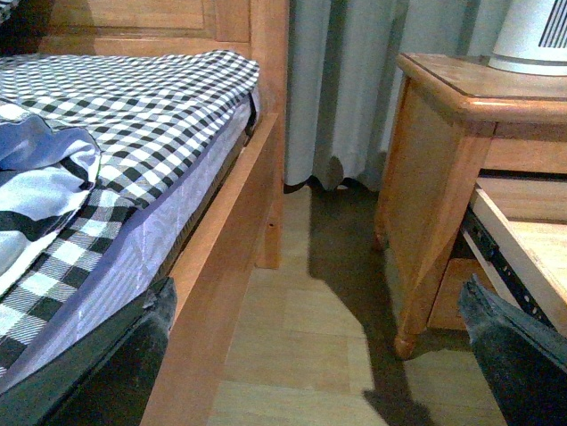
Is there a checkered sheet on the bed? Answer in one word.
Yes
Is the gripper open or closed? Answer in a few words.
The gripper is open.
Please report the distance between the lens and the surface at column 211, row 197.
The depth is 38.1cm.
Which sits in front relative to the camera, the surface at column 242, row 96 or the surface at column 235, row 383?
The surface at column 242, row 96 is closest.
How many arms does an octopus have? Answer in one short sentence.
An octopus has eight arms.
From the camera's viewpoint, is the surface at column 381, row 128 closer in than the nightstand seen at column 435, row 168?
no
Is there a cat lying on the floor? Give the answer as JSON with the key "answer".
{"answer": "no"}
